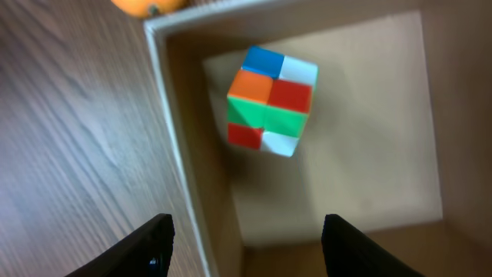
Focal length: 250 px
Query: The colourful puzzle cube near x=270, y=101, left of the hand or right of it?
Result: Right.
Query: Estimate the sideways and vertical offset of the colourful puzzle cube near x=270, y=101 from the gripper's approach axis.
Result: Right by 1.6 centimeters / up by 2.9 centimeters.
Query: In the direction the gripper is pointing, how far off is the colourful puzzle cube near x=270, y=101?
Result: 7.2 centimeters.
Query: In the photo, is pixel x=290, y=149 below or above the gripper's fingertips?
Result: Above.
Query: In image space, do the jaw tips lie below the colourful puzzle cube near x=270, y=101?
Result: Yes.
